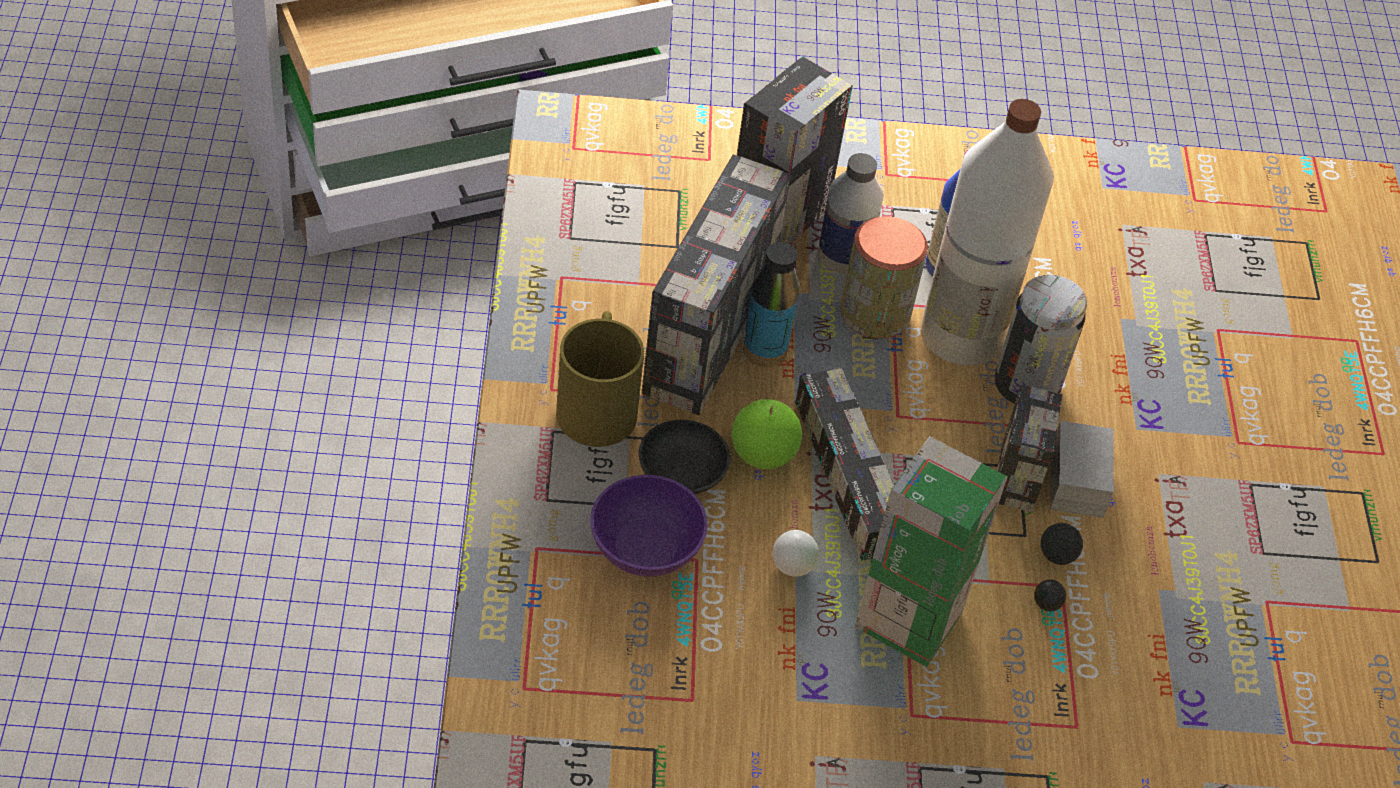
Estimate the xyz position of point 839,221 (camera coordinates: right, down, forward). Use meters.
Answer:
(0.143, -0.177, 2.166)

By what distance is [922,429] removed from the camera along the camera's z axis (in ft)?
6.86

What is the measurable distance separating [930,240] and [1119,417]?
0.27m

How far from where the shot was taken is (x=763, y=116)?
210.1 cm

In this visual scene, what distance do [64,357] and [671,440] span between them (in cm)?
150.2

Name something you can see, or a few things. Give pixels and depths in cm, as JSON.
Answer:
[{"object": "bottle", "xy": [988, 240], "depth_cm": 201.5}, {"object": "box", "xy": [712, 284], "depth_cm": 198.5}]

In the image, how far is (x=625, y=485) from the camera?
77.57 inches

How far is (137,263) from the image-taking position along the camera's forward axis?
3.35m

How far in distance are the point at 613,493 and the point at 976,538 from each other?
0.36 metres

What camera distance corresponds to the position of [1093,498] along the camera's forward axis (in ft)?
6.63

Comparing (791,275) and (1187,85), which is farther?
(1187,85)

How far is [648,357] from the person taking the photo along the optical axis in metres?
2.04

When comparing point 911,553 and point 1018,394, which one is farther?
point 1018,394

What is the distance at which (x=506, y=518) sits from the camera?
1.98m

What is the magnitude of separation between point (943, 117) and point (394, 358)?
111.0 cm

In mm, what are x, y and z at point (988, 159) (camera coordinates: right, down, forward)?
(270, -219, 1971)

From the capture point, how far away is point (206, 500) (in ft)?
10.05
